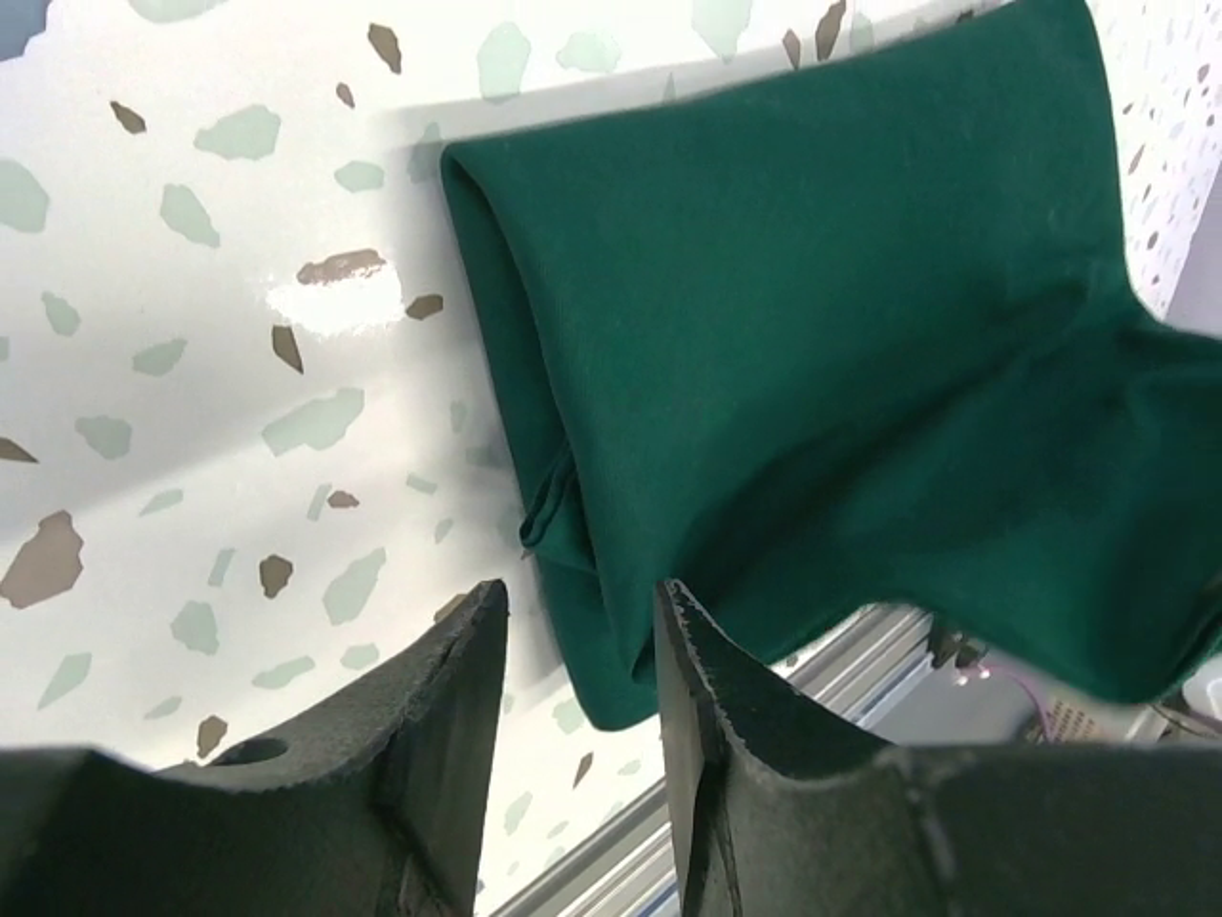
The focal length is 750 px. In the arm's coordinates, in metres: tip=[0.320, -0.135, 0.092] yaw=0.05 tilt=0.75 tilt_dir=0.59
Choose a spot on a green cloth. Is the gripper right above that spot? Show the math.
Green cloth: pixel (829, 358)
Going straight down, the gripper lands at: (404, 445)
Error right in the image ≈ 0.124 m
Error up in the image ≈ 0.012 m
Image right, in the arm's axes = (cos(yaw), sin(yaw)) = (cos(0.05), sin(0.05)) = (0.999, 0.050)
Image up, in the arm's axes = (-sin(yaw), cos(yaw)) = (-0.050, 0.999)
Move = error right * image right + error up * image up = 0.124 * (0.999, 0.050) + 0.012 * (-0.050, 0.999) = (0.123, 0.018) m
New position = tip + move = (0.320, -0.135) + (0.123, 0.018) = (0.443, -0.117) m
Length of the move = sqrt(0.123^2 + 0.018^2) = 0.124 m
Lined up (within 0.02 m)? 0.124 >= 0.02, so no
